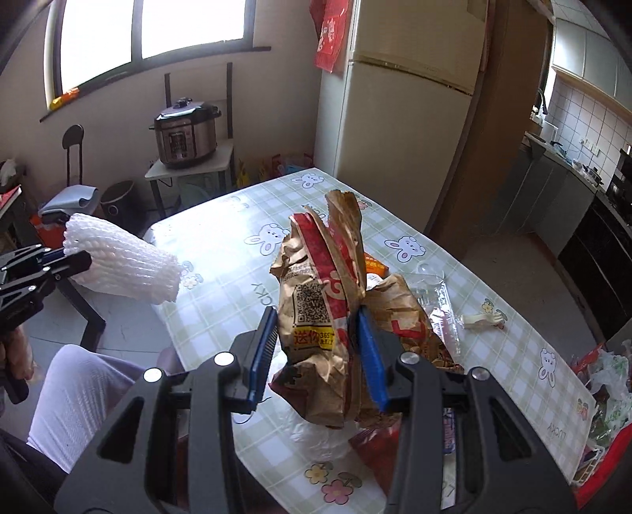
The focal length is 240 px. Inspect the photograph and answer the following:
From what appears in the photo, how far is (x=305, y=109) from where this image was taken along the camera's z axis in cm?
115.5

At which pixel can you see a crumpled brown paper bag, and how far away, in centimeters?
(320, 300), 11.0 centimeters

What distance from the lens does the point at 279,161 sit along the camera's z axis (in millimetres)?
1251

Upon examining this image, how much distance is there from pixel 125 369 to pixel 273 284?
1.529 feet

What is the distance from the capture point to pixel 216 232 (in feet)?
1.736

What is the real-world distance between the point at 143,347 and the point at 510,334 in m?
1.209

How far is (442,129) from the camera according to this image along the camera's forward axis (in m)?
0.697

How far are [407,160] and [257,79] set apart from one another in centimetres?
85.3

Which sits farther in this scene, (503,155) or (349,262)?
(503,155)

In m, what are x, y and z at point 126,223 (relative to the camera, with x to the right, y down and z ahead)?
(-1.105, -0.172, 1.094)

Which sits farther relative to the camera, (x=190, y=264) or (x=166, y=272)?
(x=190, y=264)

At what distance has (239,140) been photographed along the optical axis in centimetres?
120.0

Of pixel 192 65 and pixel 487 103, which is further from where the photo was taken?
pixel 192 65

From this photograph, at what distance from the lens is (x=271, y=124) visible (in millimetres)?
1174

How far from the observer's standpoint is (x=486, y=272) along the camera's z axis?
3.983 feet

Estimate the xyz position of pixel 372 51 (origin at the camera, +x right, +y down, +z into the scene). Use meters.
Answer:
(0.159, -0.569, 0.498)

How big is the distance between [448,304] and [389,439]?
0.307 m

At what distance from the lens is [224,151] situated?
1014mm
